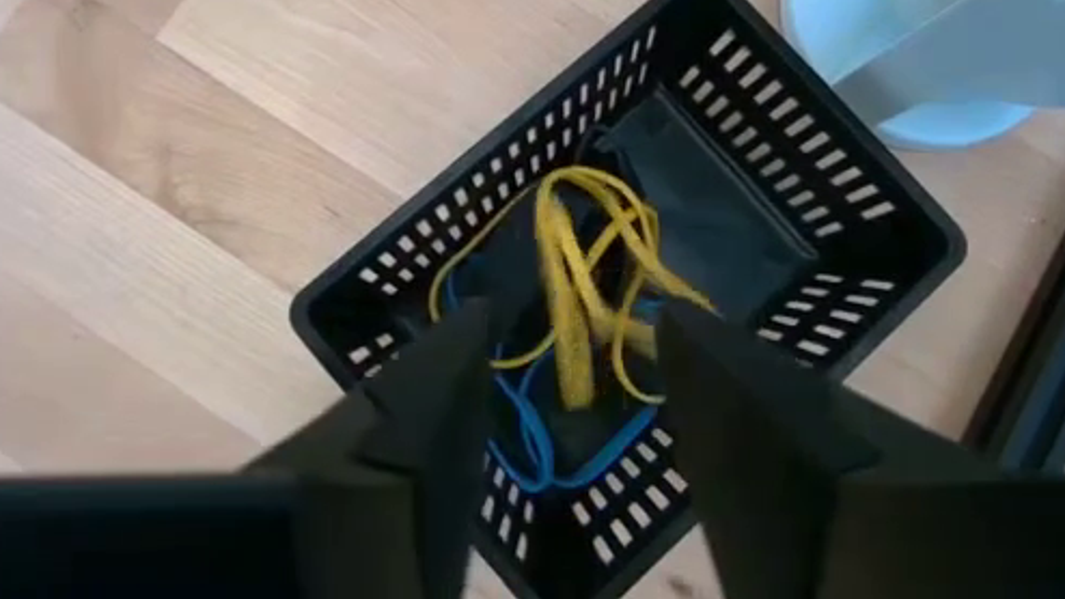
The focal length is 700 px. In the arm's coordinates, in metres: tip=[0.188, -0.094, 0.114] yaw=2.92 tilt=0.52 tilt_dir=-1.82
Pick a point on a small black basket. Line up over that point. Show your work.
Small black basket: at (570, 544)
Spot straight below the gripper: (546, 326)
Offset right in the picture: about 0.007 m
Offset up in the picture: about -0.061 m
Picture right, in the arm's axes = (cos(yaw), sin(yaw)) = (cos(2.92), sin(2.92)) = (-0.976, 0.220)
Picture up, in the arm's axes = (-sin(yaw), cos(yaw)) = (-0.220, -0.976)
Move = offset right * picture right + offset up * picture up = 0.007 * (-0.976, 0.220) + (-0.061) * (-0.220, -0.976) = (0.007, 0.061) m
Goal = tip + move = (0.188, -0.094) + (0.007, 0.061) = (0.195, -0.033) m
Length of the move = sqrt(0.007^2 + 0.061^2) = 0.061 m
Already lined up (within 0.02 m)? 0.061 >= 0.02, so no
